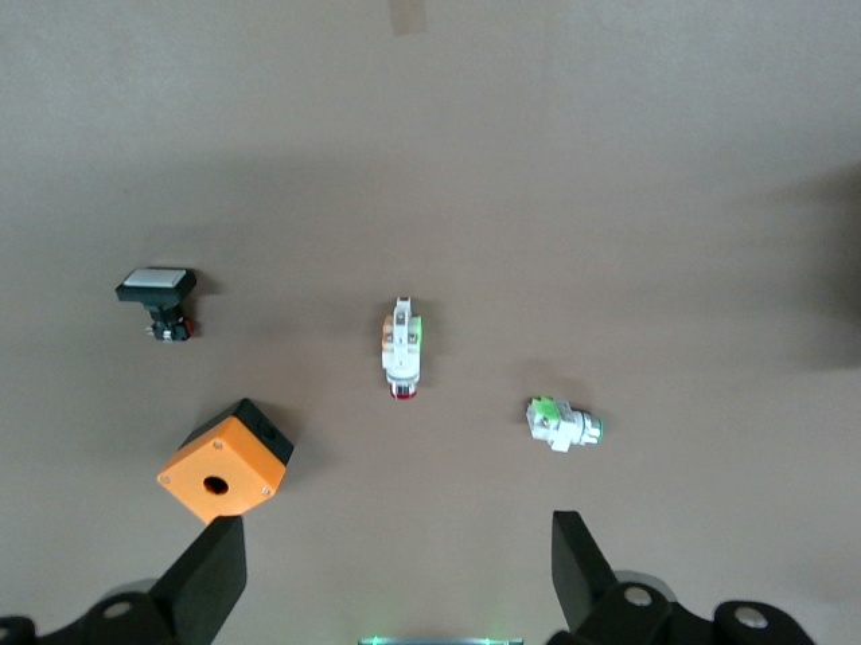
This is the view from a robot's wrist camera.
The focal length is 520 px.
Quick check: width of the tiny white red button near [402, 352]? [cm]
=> Just about 3.1 cm.
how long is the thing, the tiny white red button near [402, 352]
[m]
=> Somewhere around 0.085 m.
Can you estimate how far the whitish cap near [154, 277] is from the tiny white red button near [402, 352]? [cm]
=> Just about 20.7 cm.
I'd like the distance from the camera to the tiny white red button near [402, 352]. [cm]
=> It's about 41.7 cm away.
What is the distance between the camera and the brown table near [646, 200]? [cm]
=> 39.7 cm.
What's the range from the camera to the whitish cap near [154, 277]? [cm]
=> Around 41.2 cm.
